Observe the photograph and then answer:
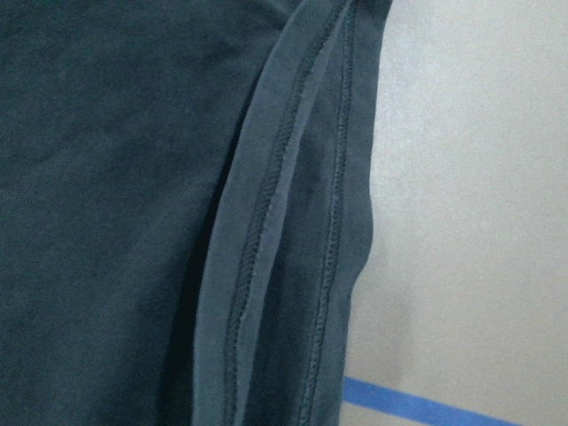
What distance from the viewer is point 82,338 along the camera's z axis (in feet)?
0.478

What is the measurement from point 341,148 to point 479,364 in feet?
0.379

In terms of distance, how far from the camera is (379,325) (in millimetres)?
179

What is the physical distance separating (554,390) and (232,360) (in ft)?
0.498

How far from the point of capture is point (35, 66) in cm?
16.0

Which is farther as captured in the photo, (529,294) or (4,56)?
(529,294)

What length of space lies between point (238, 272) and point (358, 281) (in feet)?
0.182

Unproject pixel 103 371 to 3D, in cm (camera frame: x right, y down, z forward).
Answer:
(-6.4, 5.6, 14.4)

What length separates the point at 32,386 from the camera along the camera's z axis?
14.2 centimetres

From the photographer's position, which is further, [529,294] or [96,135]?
[529,294]

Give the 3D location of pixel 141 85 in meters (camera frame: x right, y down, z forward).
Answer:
(-0.058, -0.051, 0.167)

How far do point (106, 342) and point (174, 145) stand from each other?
7.8 cm

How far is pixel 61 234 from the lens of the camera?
155mm

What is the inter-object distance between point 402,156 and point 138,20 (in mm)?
132

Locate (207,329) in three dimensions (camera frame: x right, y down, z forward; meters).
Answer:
(-0.029, 0.043, 0.151)

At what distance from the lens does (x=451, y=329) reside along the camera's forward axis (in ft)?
0.609

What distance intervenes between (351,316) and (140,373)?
0.087 meters

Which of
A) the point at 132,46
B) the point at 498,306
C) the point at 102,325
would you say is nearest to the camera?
the point at 102,325

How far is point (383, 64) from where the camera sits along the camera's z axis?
209 mm

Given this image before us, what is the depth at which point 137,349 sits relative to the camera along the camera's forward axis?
14.7 centimetres

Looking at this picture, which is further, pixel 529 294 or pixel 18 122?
pixel 529 294

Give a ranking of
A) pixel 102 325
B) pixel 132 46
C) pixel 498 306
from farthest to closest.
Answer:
pixel 498 306 > pixel 132 46 > pixel 102 325

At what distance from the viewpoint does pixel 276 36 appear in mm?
184
